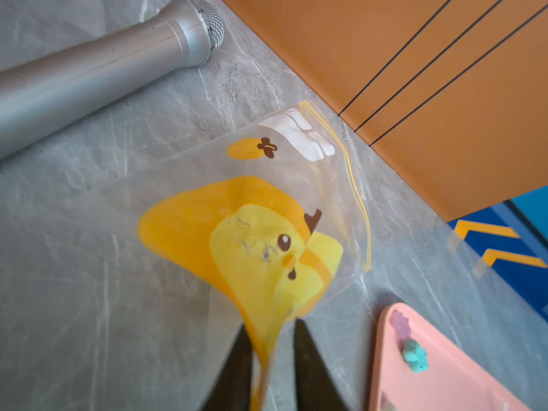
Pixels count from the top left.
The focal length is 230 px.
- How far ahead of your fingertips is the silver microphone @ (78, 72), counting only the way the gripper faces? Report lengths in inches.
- Measured along the approach axis, the fingertips are short of the silver microphone @ (78, 72) by 3.6 inches.
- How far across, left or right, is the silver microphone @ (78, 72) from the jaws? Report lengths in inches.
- Measured left/right from the fingertips, the silver microphone @ (78, 72) sits 4.6 inches to the left.
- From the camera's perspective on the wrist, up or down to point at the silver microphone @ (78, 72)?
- For the fingers to point right at the silver microphone @ (78, 72), the wrist-cam view says move up.
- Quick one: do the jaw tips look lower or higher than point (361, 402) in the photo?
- In the photo, the jaw tips appear higher than point (361, 402).
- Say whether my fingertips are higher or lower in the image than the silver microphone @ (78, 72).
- In the image, the fingertips appear lower than the silver microphone @ (78, 72).
